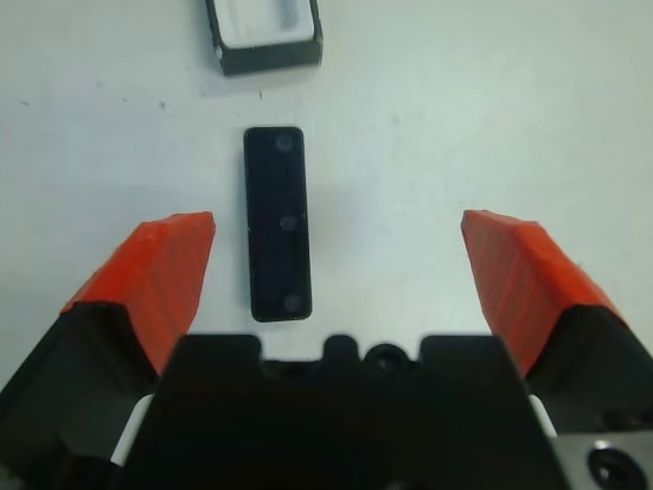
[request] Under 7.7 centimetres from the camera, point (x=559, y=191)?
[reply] No.
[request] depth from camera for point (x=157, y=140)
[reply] ~17.4 centimetres.
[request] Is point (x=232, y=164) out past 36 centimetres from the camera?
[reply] No.
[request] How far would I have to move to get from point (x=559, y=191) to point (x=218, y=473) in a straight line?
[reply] ~20.3 centimetres.
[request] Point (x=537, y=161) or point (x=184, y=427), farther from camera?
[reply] Point (x=537, y=161).
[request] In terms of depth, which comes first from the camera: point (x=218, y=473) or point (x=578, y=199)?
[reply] Point (x=218, y=473).
